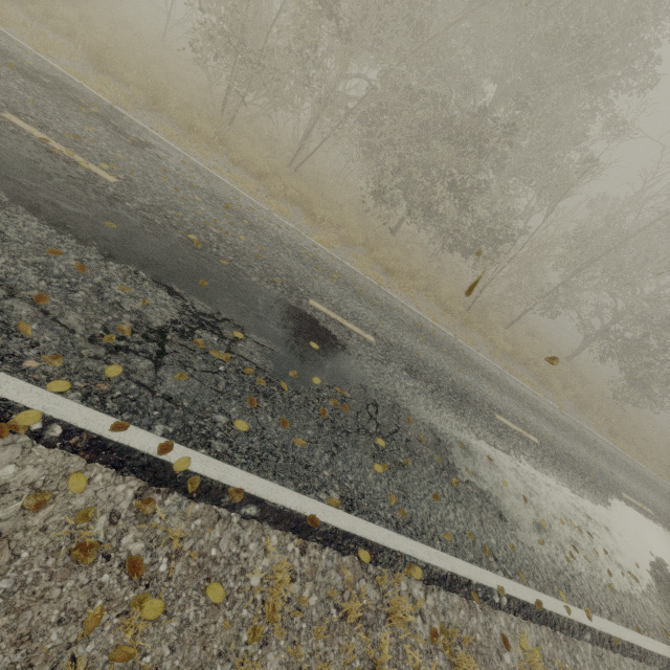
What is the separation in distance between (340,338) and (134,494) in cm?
380

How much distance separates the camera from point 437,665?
2.98m

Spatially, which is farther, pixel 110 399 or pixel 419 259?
pixel 419 259

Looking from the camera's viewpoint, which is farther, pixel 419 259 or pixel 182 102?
pixel 419 259

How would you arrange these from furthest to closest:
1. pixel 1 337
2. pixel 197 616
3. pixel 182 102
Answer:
pixel 182 102 → pixel 1 337 → pixel 197 616

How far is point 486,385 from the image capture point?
8.73 meters

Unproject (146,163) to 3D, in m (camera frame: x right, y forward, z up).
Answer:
(-3.47, 6.15, 3.14)

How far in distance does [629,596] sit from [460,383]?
14.3 ft

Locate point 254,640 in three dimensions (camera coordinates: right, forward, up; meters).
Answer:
(-0.57, 2.39, -2.18)

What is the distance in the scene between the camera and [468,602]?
371 centimetres

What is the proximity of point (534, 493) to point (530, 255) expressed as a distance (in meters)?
11.1

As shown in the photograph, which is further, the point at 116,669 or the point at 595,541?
the point at 595,541

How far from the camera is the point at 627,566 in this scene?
20.5 feet

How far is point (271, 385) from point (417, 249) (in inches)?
636

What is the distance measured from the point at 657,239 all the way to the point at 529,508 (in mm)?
19180

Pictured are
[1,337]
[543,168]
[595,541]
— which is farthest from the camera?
[543,168]

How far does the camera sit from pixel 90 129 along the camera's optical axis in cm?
578

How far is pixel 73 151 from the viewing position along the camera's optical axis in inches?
196

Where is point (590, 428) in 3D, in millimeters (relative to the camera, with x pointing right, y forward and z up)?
(10488, 13727, -3839)

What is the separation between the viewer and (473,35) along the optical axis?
10625 mm

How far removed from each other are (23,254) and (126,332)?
48.1 inches

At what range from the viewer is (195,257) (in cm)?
492

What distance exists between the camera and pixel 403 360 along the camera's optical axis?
6.69m
